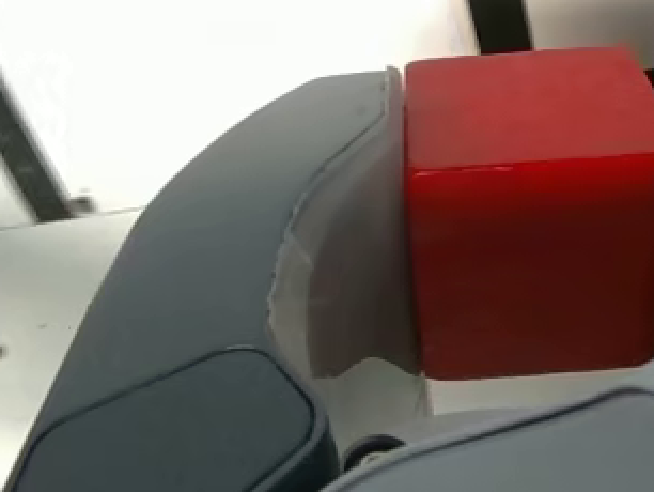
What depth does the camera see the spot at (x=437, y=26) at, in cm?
26cm
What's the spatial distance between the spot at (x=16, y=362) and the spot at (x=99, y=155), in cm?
13cm
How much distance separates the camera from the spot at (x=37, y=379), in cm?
40cm
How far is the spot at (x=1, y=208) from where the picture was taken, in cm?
34cm
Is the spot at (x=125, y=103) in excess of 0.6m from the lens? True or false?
false
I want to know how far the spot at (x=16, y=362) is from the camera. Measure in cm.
40cm
